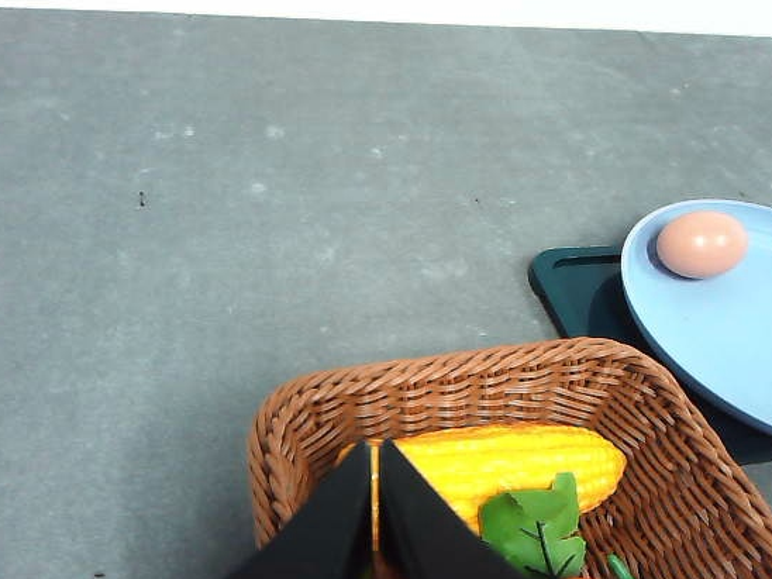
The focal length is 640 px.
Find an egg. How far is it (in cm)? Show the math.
Position in the image: (700, 245)
Opposite edges: (702, 212), (702, 278)
Apparent size = 278 - 212 = 66 px
True size: about 4.4 cm
Distance = focal length * true size / apparent size = 640 * 4.4 / 66 = 42.7 cm
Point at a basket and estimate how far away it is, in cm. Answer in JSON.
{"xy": [685, 520], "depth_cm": 27.9}
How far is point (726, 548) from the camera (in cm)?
26.3
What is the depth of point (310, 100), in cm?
55.8
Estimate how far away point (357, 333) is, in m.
0.384
